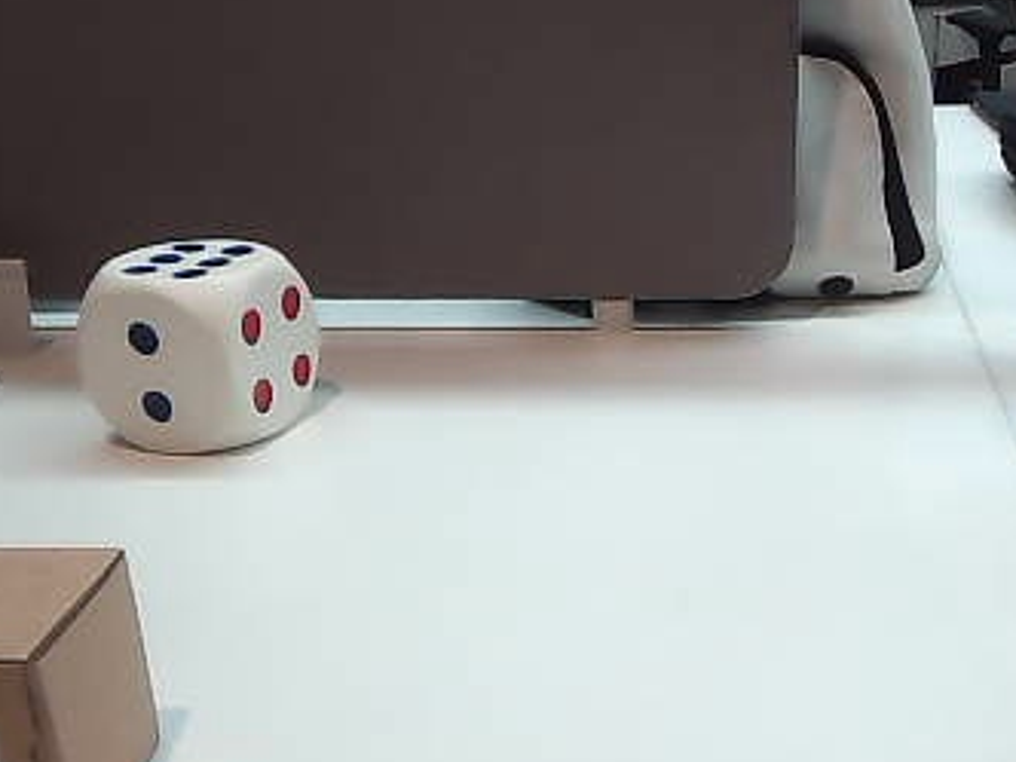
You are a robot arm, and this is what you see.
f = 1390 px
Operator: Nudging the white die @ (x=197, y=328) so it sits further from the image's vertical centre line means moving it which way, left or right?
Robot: Left.
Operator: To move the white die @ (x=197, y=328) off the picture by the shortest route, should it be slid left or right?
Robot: Left.
